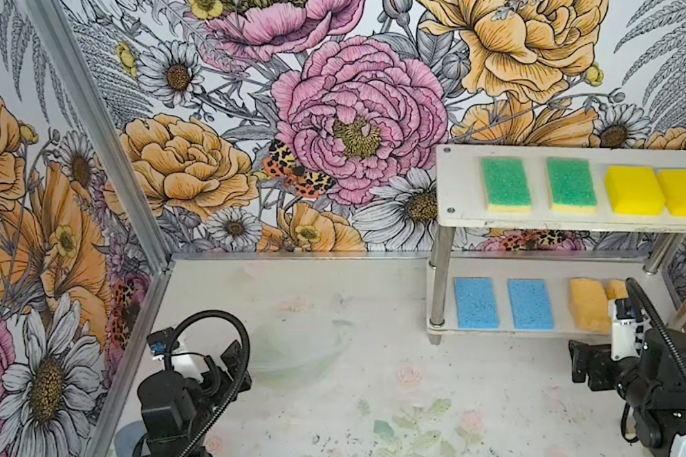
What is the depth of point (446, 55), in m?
0.936
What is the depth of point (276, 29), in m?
0.903
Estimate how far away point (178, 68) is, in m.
0.950
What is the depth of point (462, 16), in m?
0.891
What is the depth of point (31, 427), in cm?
82.9
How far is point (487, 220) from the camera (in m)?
0.813
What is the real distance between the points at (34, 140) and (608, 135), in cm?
103.5
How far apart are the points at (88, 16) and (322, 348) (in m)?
0.706
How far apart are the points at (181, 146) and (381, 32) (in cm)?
46.7
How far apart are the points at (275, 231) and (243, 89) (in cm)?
34.7
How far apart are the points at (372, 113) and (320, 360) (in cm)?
49.9
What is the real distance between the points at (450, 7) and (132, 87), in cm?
59.2
